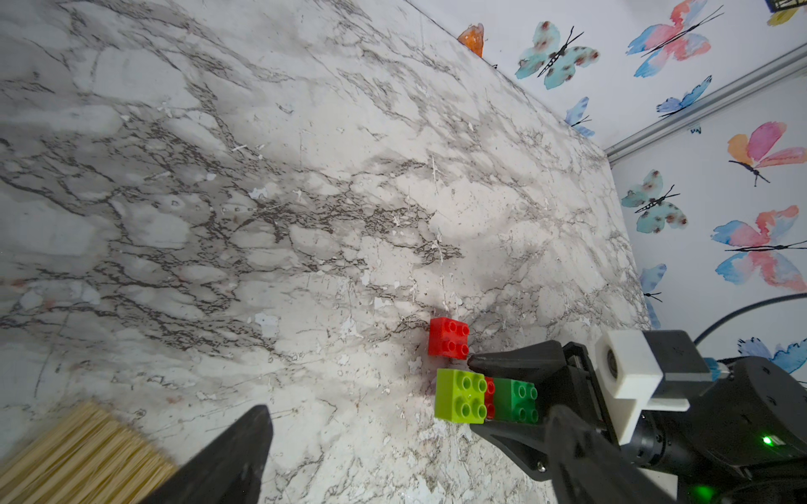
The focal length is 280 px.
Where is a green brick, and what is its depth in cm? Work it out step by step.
Pixel: (460, 385)
Endpoints: (435, 394), (483, 397)
Apparent span = √((483 - 435)² + (397 - 394)²) = 48 px
Physical span ≈ 3.3 cm
Depth = focal length × physical span / apparent span = 280 × 3.3 / 48 = 19.2 cm
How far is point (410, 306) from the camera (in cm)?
26.1
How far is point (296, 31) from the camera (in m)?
0.27
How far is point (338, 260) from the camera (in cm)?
23.3
